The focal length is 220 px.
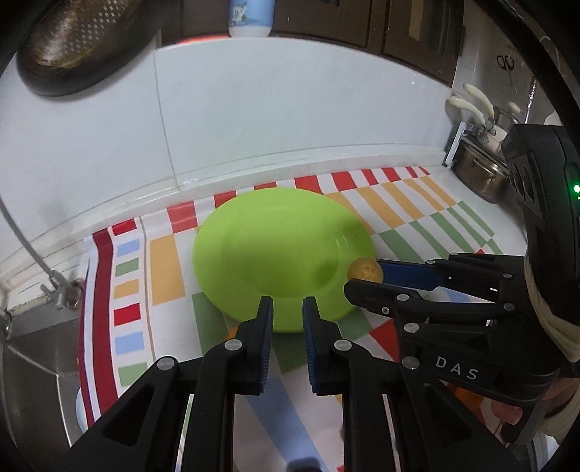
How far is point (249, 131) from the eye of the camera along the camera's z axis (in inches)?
11.21

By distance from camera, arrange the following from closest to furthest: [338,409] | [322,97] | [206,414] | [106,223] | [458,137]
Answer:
[206,414] < [338,409] < [106,223] < [322,97] < [458,137]

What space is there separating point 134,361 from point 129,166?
0.797 ft

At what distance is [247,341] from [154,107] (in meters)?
0.279

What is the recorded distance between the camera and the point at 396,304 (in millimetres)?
104

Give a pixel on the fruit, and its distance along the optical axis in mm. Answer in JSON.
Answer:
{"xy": [365, 271], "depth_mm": 147}

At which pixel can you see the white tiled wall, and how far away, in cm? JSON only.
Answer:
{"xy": [290, 120], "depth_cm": 29.8}

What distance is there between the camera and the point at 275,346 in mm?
199

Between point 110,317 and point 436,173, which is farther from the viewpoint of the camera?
point 436,173

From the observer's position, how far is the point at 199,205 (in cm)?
30.6

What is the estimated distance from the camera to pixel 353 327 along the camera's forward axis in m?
0.215

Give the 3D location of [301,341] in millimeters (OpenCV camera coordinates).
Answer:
(14, 93, 204)

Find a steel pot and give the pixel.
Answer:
(482, 174)

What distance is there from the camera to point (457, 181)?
487 millimetres

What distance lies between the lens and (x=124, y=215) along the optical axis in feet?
0.852

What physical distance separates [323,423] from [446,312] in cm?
15.0

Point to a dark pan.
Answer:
[80,40]

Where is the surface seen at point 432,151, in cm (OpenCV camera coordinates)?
(40.7, -26.7, 48.6)

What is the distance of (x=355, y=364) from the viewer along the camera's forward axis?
6.5 centimetres

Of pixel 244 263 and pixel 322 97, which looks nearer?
pixel 244 263

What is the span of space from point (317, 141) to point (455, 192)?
38.0 cm
